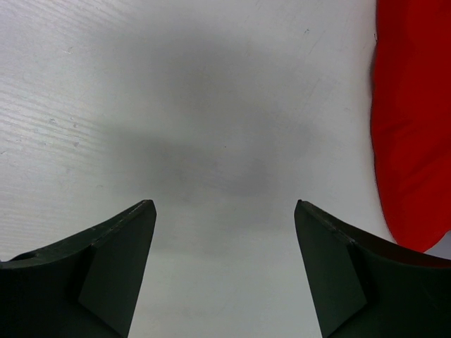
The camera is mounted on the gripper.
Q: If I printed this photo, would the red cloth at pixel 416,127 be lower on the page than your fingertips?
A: no
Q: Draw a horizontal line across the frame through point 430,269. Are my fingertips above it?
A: yes
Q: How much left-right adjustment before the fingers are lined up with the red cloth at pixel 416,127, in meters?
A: right 0.137 m
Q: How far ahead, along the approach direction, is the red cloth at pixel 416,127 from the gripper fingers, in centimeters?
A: about 6.9 cm
